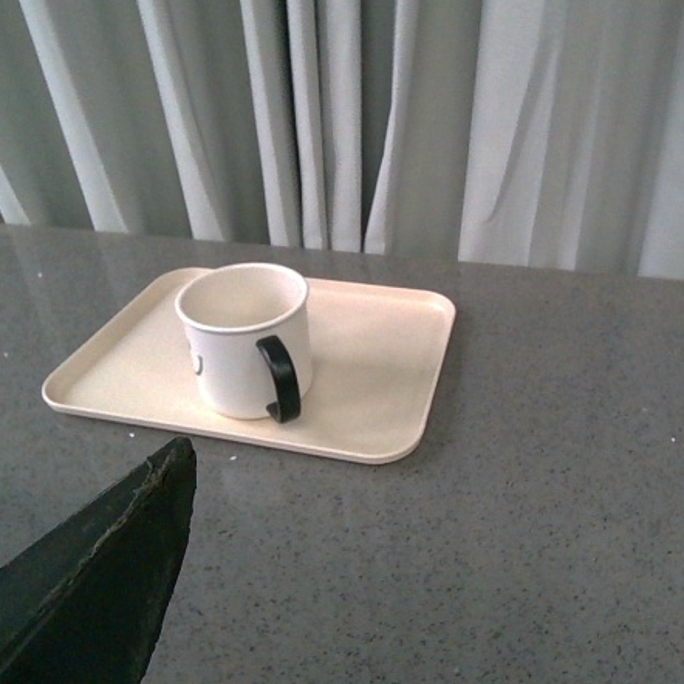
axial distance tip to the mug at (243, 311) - 35.5 cm.
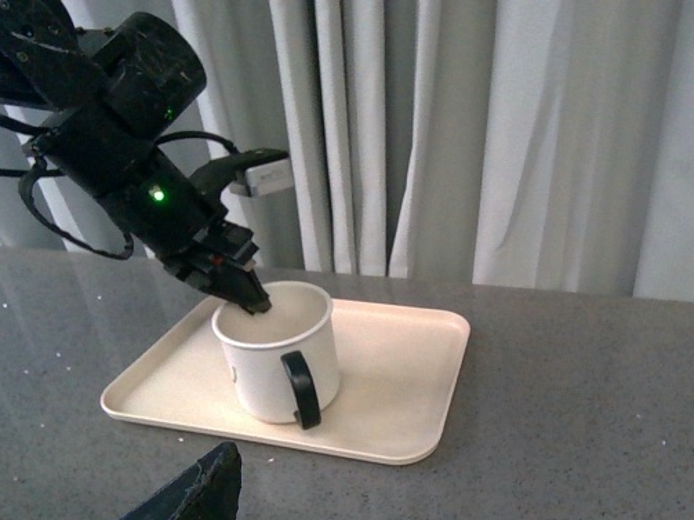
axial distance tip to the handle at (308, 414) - 26.4 cm.
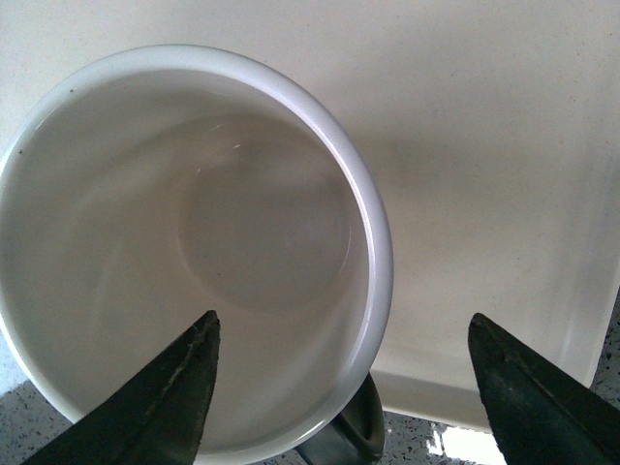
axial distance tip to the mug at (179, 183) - 7.6 cm.
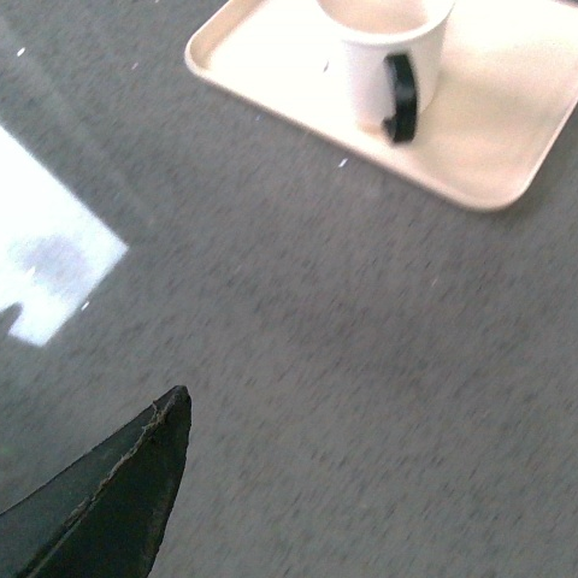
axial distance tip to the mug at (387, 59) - 25.6 cm.
